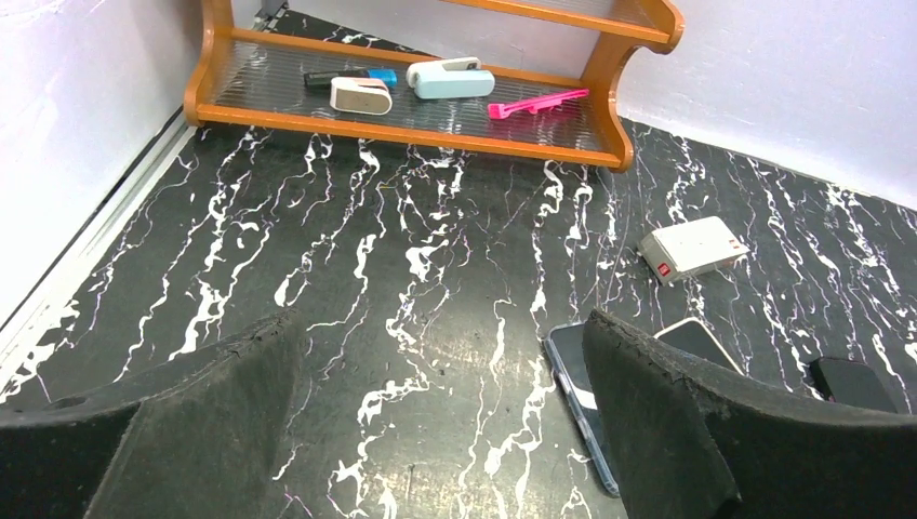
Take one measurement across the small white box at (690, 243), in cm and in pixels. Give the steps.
Real size ≈ 6.2 cm
Edge pixels: (684, 222), (700, 273)
Apparent size = √((700 − 684)² + (273 − 222)²) = 53 px
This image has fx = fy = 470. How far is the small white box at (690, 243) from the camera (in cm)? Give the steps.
Depth = focal length × real size / apparent size = 470 × 6.2 / 53 = 55.0 cm
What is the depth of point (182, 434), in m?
0.081
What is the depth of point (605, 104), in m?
0.598
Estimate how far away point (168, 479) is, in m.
0.077
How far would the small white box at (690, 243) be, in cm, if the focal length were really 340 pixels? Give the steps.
Depth = focal length × real size / apparent size = 340 × 6.2 / 53 = 39.8 cm
